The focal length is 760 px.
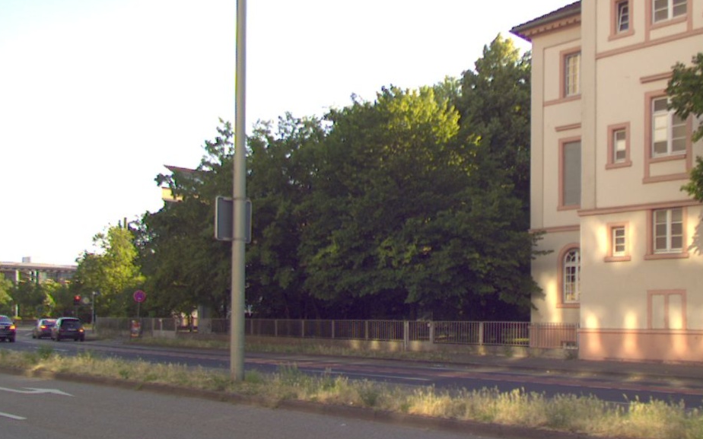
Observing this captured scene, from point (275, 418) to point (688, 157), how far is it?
55.5ft

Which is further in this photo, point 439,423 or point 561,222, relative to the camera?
point 561,222

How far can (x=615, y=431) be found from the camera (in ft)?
25.5

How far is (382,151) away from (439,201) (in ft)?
14.1

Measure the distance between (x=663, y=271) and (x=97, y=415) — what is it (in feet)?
57.2

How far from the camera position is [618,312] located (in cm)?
2343

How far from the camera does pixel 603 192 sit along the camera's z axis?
957 inches

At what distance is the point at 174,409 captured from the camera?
11.8 meters

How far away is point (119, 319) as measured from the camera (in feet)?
213

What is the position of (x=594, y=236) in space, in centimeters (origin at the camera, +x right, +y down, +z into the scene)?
(787, 55, 2427)

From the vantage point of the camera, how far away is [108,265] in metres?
66.2

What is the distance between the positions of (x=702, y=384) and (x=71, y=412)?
14825mm

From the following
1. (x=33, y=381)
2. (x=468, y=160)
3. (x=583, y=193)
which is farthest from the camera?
(x=468, y=160)

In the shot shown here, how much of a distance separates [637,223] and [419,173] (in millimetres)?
11098

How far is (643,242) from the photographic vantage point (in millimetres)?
23122

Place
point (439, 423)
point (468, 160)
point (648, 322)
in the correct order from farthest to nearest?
point (468, 160), point (648, 322), point (439, 423)

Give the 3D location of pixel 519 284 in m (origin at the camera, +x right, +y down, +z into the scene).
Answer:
(6.53, 2.46, 29.12)

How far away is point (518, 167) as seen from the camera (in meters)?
40.5

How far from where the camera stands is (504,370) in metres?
22.7

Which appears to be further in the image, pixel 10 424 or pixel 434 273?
pixel 434 273

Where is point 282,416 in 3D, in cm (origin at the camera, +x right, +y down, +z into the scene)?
(-99, 276, 1080)

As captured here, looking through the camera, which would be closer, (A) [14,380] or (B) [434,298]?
(A) [14,380]

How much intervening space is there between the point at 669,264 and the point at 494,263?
24.2 feet
